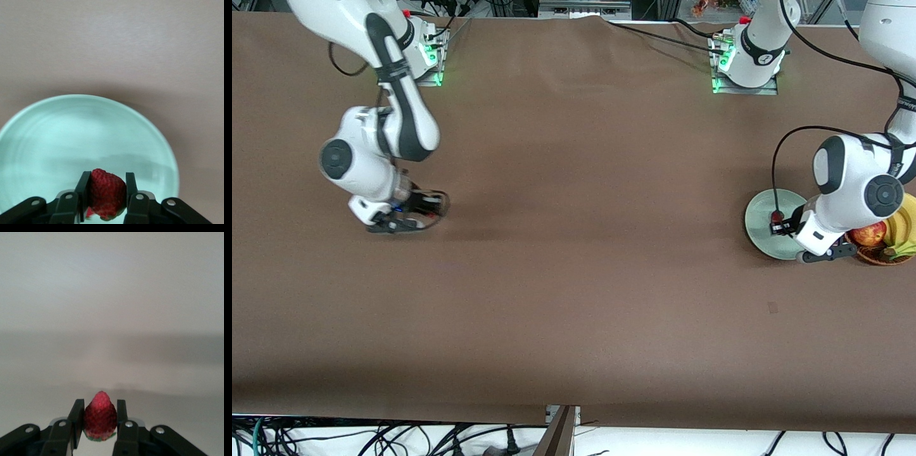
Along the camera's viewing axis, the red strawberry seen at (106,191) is 5.4 inches out.
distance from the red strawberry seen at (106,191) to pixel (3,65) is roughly 6.3 inches
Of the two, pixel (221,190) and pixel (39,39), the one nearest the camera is pixel (39,39).
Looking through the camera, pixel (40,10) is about 6.9 inches away.
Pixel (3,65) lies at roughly 7.5 inches from the camera.
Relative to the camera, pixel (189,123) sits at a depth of 7.6 inches.
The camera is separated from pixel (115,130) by 7.7 inches.
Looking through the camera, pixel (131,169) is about 8.1 inches away.
